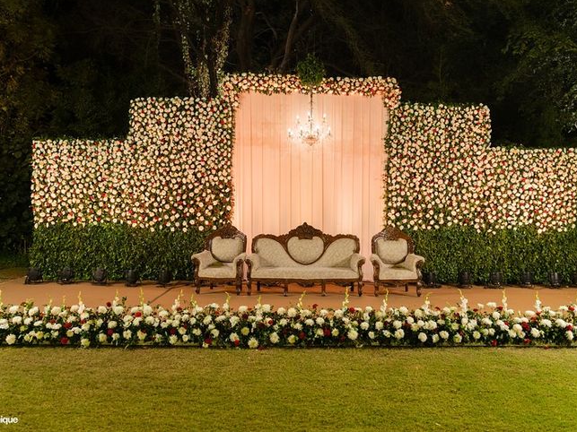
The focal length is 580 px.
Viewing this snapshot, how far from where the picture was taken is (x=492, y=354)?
17.0ft

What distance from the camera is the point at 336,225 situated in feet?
31.6

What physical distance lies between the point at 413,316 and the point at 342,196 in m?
4.15

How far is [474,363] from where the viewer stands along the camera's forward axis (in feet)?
16.0

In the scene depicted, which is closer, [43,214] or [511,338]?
[511,338]

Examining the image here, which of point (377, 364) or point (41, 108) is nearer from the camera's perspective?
point (377, 364)

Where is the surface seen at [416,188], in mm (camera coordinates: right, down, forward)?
(2105, -449, 9464)

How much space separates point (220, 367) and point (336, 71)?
13.0 metres

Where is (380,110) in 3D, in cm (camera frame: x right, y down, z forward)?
(154, -175, 961)

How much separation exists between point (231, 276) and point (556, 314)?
4.47 m

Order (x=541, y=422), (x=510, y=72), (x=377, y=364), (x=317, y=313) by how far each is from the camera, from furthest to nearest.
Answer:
1. (x=510, y=72)
2. (x=317, y=313)
3. (x=377, y=364)
4. (x=541, y=422)

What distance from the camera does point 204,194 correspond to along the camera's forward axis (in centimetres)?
941

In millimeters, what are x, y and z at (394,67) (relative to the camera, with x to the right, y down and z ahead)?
(2894, -4058, 15770)

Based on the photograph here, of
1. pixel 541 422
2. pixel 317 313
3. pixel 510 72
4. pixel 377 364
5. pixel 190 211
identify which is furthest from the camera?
pixel 510 72

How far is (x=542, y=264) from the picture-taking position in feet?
31.4

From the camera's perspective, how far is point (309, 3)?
1487 cm

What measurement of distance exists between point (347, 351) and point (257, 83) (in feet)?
18.0

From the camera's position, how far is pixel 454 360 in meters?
4.97

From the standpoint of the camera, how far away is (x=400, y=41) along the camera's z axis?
1538 centimetres

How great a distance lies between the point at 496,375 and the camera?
180 inches

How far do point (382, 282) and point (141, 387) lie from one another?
4.98 m

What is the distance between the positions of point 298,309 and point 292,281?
8.40 feet

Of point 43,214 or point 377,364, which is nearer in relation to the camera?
point 377,364
